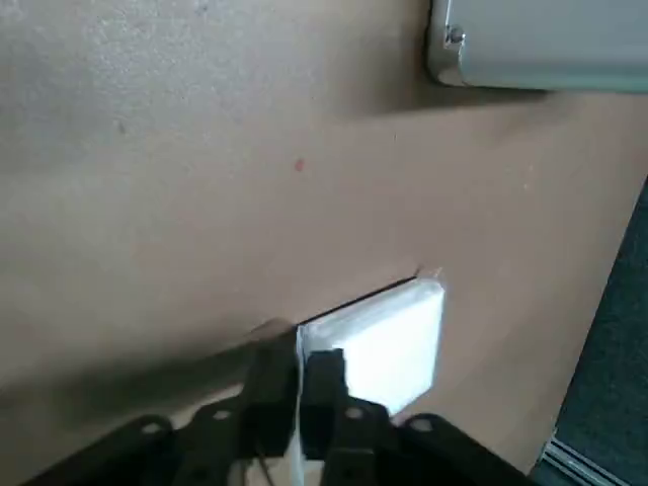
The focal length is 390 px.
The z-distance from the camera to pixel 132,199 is 0.116 meters.
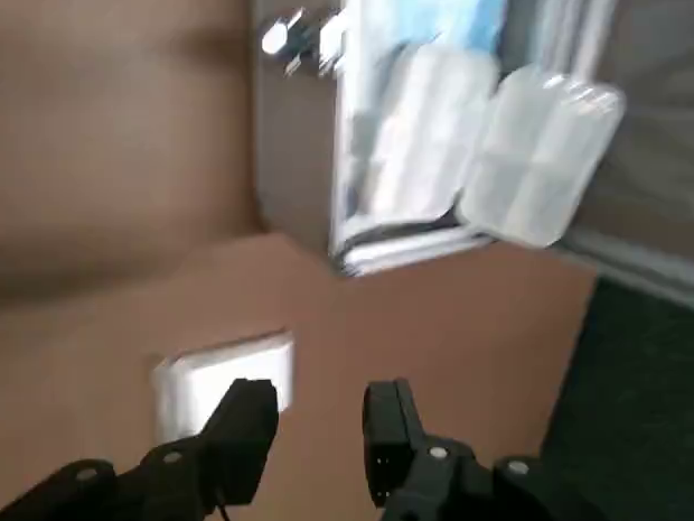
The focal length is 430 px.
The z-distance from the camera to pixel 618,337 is 0.753 meters.
